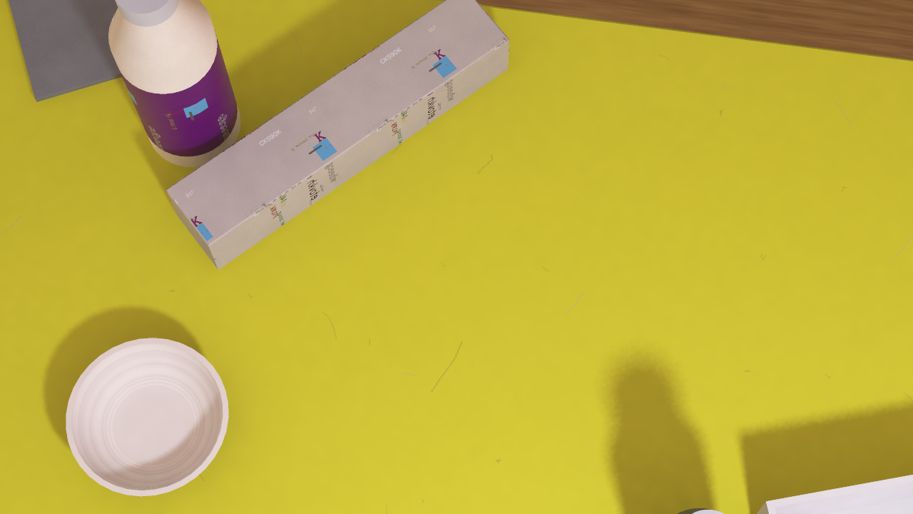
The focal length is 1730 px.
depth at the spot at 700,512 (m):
0.79
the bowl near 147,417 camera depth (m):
0.91
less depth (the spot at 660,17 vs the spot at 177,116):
spot at 177,116
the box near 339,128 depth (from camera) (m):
0.93
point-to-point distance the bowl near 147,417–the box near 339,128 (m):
0.18
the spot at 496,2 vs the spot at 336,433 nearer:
spot at 336,433
